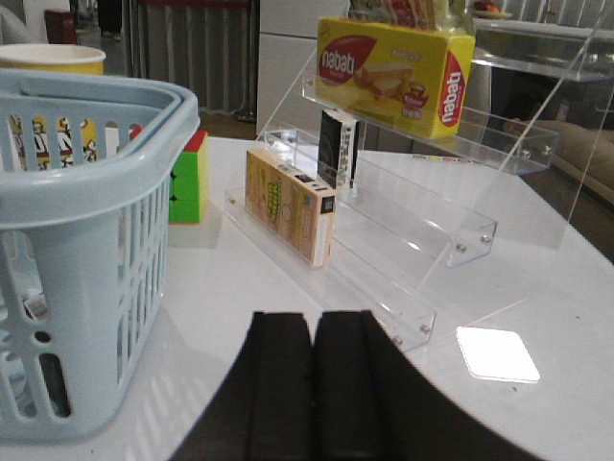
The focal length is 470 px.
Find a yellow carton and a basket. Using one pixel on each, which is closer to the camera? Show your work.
Yellow carton: at (399, 76), depth ~ 46.4 cm
Basket: at (83, 226), depth ~ 21.8 cm
Compare the depths: 21.8 < 46.4
Answer: basket
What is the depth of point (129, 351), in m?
0.321
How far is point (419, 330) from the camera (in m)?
0.420
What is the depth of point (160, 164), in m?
0.244
